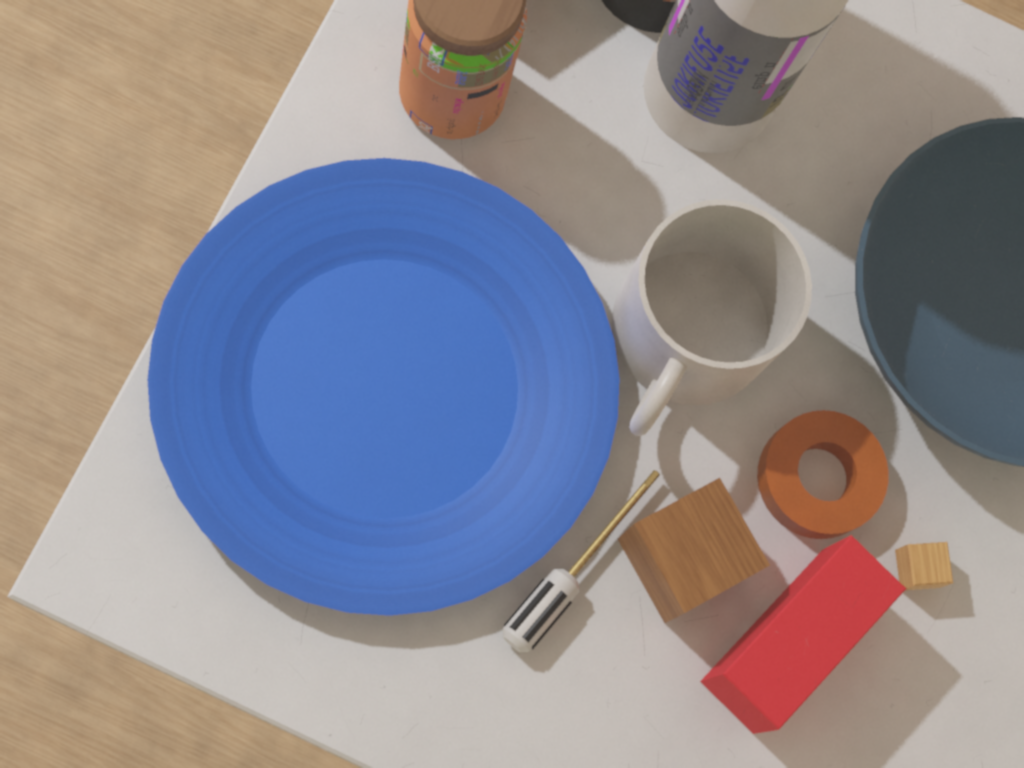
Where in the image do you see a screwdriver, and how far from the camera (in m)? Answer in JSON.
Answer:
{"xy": [559, 588], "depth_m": 0.872}

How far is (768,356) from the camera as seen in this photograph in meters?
0.848

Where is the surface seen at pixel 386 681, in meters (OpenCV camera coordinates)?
(-0.064, 0.152, 0.869)

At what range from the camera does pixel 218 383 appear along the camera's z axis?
88.7 cm

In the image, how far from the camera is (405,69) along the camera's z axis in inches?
35.26

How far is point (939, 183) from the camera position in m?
0.946

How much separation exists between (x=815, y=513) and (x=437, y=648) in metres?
0.210

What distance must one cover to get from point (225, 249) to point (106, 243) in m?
0.970

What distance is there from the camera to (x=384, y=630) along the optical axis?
87.5cm

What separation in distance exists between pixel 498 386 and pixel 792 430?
0.158 metres

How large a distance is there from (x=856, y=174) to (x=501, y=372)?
237 mm

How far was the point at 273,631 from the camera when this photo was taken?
869 millimetres

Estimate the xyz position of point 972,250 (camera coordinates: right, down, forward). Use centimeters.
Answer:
(25.9, -7.5, 95.7)

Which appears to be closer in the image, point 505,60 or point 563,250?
point 505,60

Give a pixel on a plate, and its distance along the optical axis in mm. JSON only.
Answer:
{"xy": [383, 386], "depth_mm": 901}

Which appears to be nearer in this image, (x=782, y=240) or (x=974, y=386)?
(x=782, y=240)

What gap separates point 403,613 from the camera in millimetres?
858

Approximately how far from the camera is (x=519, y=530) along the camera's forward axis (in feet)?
2.886
